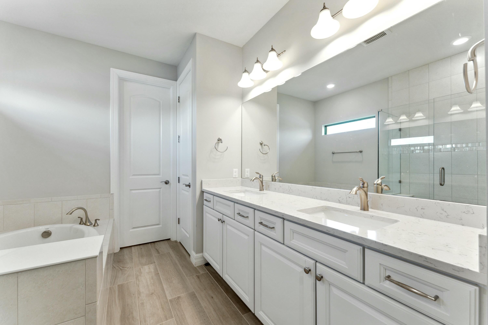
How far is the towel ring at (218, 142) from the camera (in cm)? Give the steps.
Edge pixels: (217, 138), (226, 150)
Actual size ≈ 18.8 cm
Apparent size = √((226 − 217)² + (150 − 138)²) = 15 px
Focal length ≈ 190 px
Depth = focal length × actual size ÷ apparent size = 190 × 18.8 ÷ 15 = 238.1 cm
